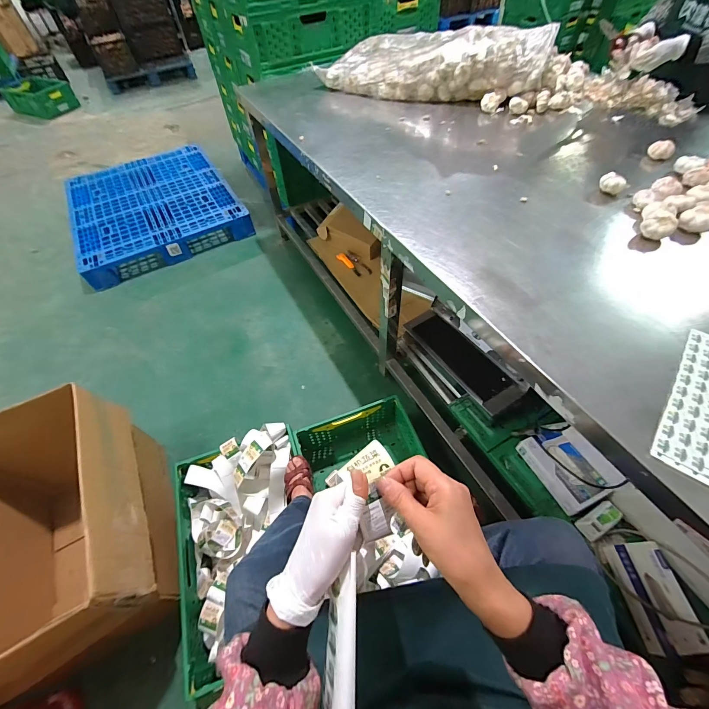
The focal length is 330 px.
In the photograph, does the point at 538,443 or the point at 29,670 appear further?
the point at 538,443

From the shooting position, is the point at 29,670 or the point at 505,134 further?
the point at 505,134

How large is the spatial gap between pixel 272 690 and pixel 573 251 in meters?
0.90

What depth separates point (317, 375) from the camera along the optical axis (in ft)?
4.83

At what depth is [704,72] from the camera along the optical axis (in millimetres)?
1065

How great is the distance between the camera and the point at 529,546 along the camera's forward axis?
20.76 inches

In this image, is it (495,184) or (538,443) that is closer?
(495,184)

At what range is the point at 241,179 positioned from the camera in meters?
2.45

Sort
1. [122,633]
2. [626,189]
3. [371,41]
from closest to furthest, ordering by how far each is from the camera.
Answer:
[626,189] < [122,633] < [371,41]

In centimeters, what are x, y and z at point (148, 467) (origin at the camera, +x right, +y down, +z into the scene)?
(-72.2, 39.5, 115.5)

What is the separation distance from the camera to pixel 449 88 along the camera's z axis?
121.3 centimetres

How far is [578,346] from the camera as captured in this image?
0.58m

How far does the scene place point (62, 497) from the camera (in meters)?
1.15

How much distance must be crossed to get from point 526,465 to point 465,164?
3.099 feet

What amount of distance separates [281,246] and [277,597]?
1960 mm

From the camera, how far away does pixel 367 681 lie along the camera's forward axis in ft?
1.60

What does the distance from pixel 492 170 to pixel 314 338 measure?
0.97 metres

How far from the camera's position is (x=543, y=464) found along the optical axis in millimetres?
968

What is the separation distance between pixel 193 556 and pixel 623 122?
1977mm

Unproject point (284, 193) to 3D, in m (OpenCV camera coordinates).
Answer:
(-0.404, -0.923, 1.893)

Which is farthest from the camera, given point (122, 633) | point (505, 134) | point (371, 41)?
point (371, 41)

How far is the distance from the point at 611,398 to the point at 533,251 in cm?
38.1

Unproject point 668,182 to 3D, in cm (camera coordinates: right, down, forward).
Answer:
(76.3, -41.9, 80.0)
